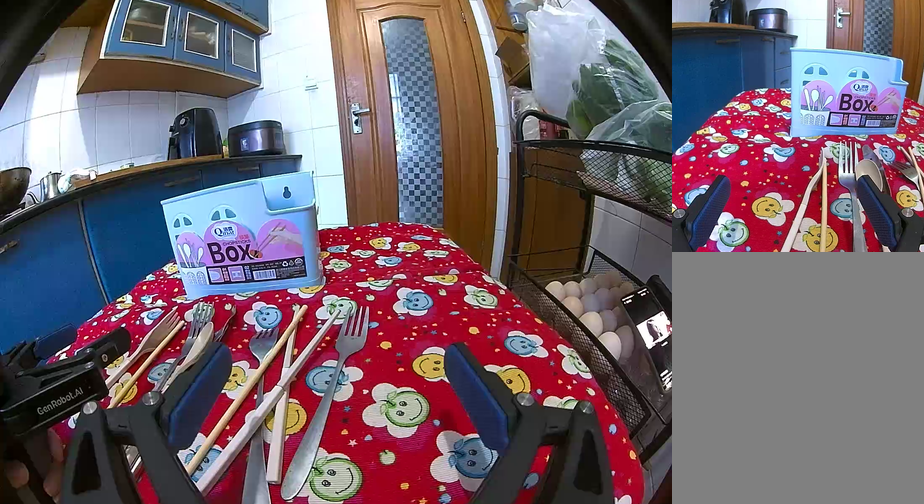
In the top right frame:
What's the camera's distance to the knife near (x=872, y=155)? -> 8.1 in from the camera.
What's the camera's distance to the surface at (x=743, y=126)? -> 12.1 in from the camera.
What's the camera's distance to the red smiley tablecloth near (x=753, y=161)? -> 7.8 in from the camera.
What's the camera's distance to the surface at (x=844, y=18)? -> 45.5 in from the camera.
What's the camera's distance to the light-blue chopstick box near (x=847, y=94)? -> 9.2 in from the camera.
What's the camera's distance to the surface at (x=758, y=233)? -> 4.7 in from the camera.
